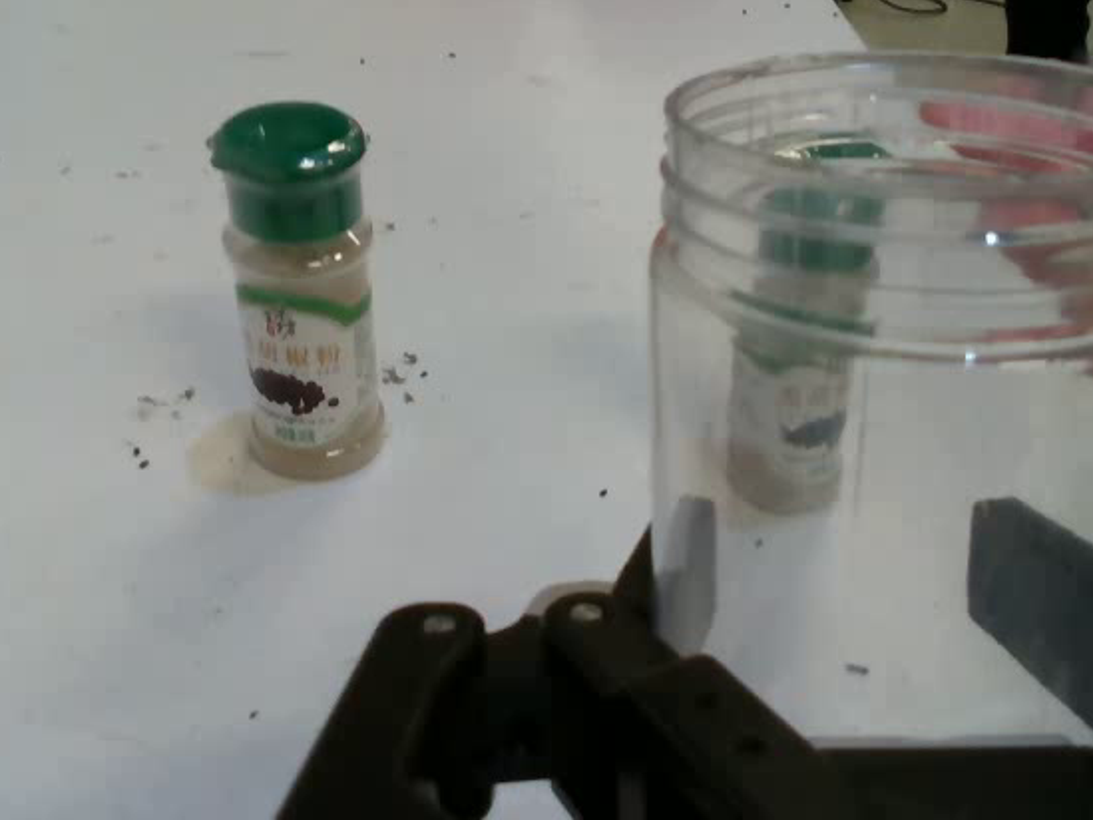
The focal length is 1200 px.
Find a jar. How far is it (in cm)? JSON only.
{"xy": [299, 231], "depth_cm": 30.2}
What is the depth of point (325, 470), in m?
0.347
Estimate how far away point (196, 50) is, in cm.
58.1
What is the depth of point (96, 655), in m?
0.298
